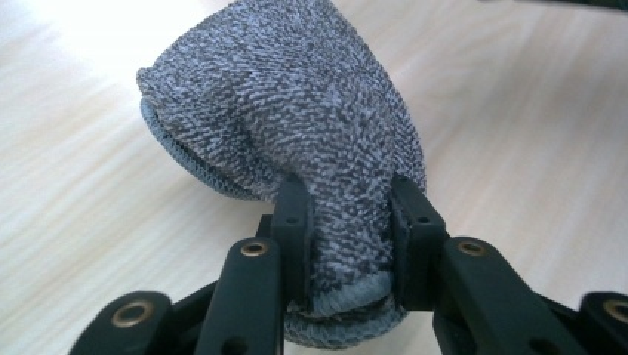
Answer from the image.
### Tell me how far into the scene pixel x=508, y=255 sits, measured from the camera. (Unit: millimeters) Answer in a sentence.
From the viewpoint of this photo, pixel x=508, y=255 is 173 millimeters away.

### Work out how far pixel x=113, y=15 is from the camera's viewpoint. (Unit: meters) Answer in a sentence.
Relative to the camera, pixel x=113, y=15 sits at a depth of 0.249 meters.

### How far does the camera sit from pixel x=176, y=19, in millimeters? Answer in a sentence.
From the viewpoint of this photo, pixel x=176, y=19 is 250 millimeters away.

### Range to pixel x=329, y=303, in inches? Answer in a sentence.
Relative to the camera, pixel x=329, y=303 sits at a depth of 3.0 inches.

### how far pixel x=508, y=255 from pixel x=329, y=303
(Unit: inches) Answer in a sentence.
The estimated distance from pixel x=329, y=303 to pixel x=508, y=255 is 5.5 inches.

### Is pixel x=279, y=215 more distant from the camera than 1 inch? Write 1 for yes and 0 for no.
1

